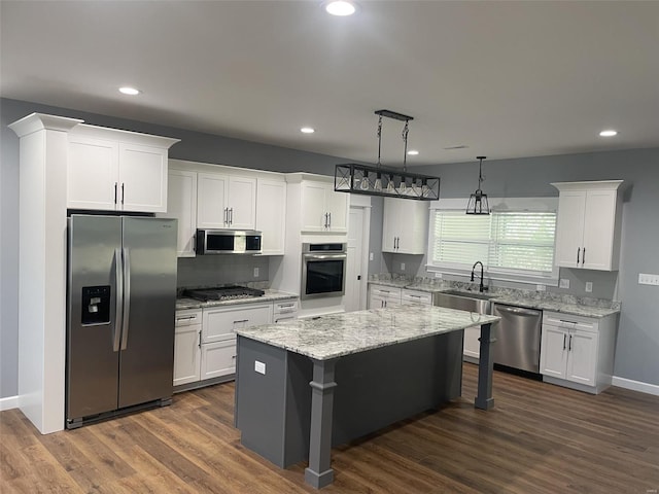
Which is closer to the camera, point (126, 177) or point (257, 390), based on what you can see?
point (257, 390)

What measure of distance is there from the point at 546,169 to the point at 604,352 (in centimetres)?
232

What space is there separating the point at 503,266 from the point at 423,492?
4041 millimetres

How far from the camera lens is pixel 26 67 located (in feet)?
10.1

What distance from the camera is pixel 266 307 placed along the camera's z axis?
17.6 ft

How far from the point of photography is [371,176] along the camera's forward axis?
620 cm

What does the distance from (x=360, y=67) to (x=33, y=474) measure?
3394mm

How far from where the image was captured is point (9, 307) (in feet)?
13.4

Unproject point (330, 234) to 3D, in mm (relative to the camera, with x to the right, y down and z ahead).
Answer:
(7, -165, 6039)

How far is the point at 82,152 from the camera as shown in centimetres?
390

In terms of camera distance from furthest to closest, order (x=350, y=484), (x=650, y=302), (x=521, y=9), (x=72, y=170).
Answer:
(x=650, y=302) → (x=72, y=170) → (x=350, y=484) → (x=521, y=9)

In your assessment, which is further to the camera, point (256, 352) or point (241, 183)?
point (241, 183)

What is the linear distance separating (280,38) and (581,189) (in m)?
4.39

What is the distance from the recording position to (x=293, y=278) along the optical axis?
225 inches

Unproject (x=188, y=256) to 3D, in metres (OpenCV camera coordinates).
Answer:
(-1.46, 0.10, 4.91)

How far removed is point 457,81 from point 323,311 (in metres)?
3.68

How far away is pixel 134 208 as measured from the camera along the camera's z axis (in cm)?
422

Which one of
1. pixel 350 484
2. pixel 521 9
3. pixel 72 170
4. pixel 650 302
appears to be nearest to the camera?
pixel 521 9

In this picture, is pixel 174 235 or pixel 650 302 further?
pixel 650 302

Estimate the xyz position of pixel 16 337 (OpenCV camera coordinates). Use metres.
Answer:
(-2.74, 0.79, 4.14)

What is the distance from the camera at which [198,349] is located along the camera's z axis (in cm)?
479

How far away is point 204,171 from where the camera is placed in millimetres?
4973

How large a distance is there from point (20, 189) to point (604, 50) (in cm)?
441
